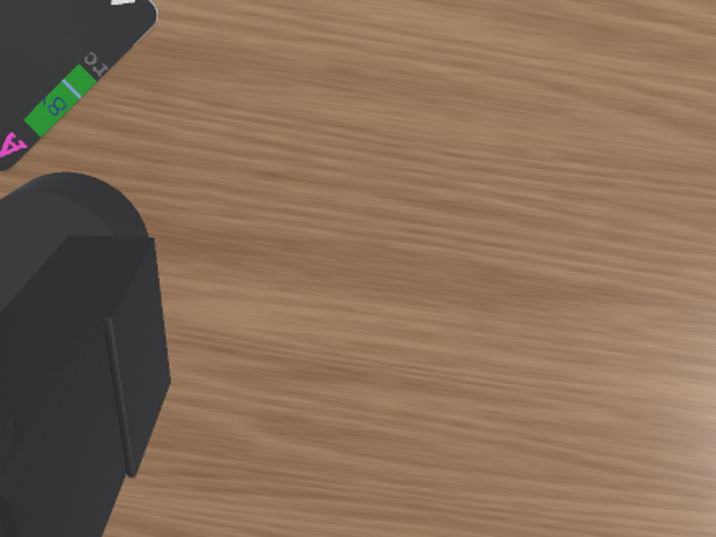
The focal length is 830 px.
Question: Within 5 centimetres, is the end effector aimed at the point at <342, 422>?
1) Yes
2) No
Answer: 2) No

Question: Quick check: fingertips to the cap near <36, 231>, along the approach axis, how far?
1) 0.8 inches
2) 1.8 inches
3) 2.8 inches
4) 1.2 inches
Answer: 3) 2.8 inches

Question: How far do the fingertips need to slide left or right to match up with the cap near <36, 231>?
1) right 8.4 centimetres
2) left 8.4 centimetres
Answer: 2) left 8.4 centimetres

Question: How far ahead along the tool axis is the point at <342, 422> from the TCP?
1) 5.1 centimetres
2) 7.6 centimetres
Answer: 2) 7.6 centimetres

